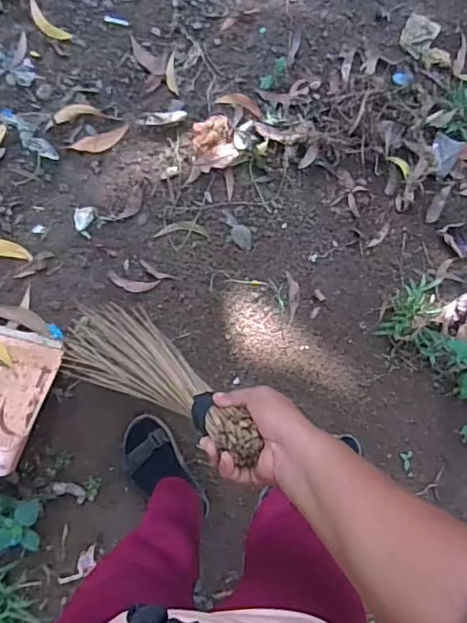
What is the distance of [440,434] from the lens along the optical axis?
121.3 cm

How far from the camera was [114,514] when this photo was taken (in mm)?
1161

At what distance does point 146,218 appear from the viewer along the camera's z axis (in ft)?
3.977

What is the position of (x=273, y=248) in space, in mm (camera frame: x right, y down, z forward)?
(88, -139, 1200)

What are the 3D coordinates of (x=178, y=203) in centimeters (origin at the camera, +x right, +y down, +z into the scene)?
(-12.0, -23.8, 120.8)

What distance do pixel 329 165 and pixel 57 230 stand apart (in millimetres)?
611

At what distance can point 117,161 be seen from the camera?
1223 mm

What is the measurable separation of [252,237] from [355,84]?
41.2 cm

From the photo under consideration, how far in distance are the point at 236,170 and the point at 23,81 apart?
0.497 m

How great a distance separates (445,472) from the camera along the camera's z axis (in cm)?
121.0

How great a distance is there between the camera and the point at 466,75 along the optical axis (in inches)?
47.98

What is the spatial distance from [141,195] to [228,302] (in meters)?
0.304

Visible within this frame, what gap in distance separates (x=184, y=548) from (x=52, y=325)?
543 mm

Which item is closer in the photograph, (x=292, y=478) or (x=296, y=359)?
(x=292, y=478)

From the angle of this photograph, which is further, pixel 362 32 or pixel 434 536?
pixel 362 32

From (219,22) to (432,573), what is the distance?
1.233 metres

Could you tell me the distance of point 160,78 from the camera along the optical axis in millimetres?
1226

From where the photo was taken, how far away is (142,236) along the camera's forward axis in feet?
3.970

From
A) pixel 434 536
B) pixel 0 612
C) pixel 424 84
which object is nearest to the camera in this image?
pixel 434 536

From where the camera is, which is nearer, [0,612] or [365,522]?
[365,522]

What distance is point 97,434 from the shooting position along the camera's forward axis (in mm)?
1162

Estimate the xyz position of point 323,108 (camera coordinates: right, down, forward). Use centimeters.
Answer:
(19.9, -44.8, 118.8)

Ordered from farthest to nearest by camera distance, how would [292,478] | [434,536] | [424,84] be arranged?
[424,84] → [292,478] → [434,536]
